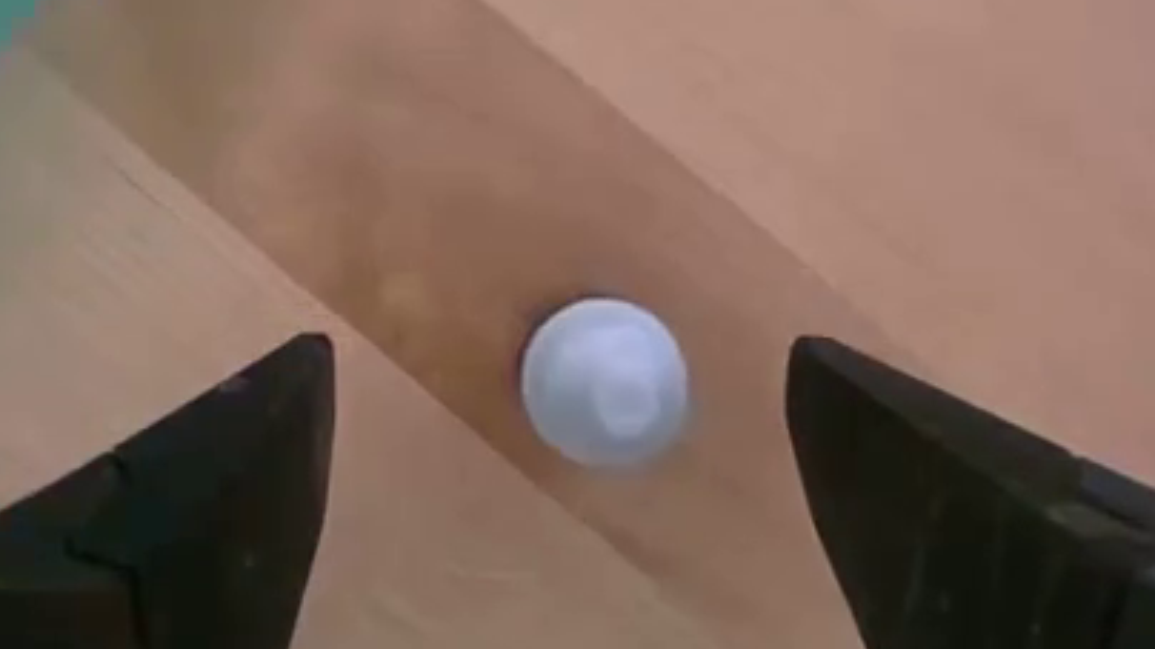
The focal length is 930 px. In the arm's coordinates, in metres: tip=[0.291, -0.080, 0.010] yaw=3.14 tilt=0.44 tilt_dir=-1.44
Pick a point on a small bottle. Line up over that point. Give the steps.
Small bottle: pixel (601, 378)
Spot straight below the gripper: (577, 387)
Gap right in the image: about 0.003 m
Gap up in the image: about 0.001 m
Image right, in the arm's axes = (cos(yaw), sin(yaw)) = (cos(3.14), sin(3.14)) = (-1.000, 0.002)
Image up, in the arm's axes = (-sin(yaw), cos(yaw)) = (-0.002, -1.000)
Move = gap right * image right + gap up * image up = 0.003 * (-1.000, 0.002) + 0.001 * (-0.002, -1.000) = (-0.003, -0.001) m
New position = tip + move = (0.291, -0.080) + (-0.003, -0.001) = (0.288, -0.081) m
Length of the move = sqrt((-0.003)^2 + (-0.001)^2) = 0.003 m
Already lined up (within 0.02 m)? 0.003 < 0.02, so yes
